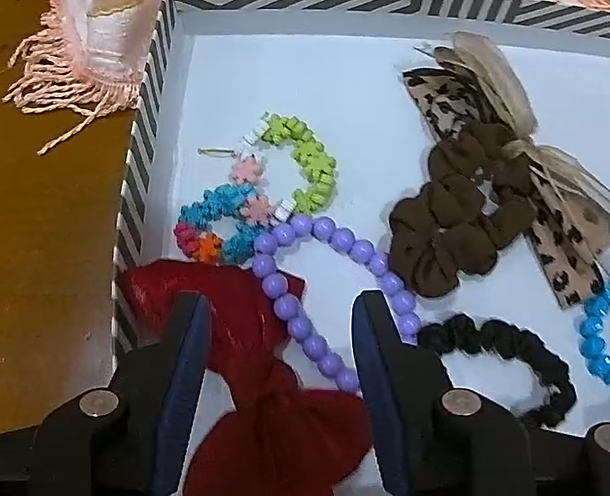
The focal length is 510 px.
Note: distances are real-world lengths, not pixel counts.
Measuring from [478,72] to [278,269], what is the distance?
121 mm

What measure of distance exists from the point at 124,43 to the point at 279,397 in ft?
0.577

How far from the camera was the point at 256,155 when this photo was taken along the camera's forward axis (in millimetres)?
223

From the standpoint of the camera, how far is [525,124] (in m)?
0.207

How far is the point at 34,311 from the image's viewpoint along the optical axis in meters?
0.199

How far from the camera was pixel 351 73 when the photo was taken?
243 millimetres

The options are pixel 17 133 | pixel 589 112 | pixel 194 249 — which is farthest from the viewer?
pixel 589 112

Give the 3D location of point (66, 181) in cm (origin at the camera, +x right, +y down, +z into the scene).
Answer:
(-11.2, -2.9, 22.2)

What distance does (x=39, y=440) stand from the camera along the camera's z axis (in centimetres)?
6.9

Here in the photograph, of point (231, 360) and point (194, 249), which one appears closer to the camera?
point (231, 360)

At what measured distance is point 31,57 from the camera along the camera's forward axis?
0.784 ft

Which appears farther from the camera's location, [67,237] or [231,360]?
[67,237]

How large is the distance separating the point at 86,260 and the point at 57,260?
0.014 m

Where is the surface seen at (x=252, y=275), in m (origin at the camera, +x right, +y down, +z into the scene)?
(-0.020, 0.011, 0.195)

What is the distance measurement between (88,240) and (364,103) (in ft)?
0.470

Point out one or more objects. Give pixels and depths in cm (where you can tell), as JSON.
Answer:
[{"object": "red bow", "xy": [275, 416], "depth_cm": 16.4}, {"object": "brown scrunchie", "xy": [459, 224], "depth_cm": 19.8}, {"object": "leopard-print ribbon bow", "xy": [526, 157], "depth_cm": 20.4}, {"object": "multicoloured flower bracelet", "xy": [259, 190]}, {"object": "purple bead strand", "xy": [325, 291]}]

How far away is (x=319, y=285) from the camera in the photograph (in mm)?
207

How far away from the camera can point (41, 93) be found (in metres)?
0.236
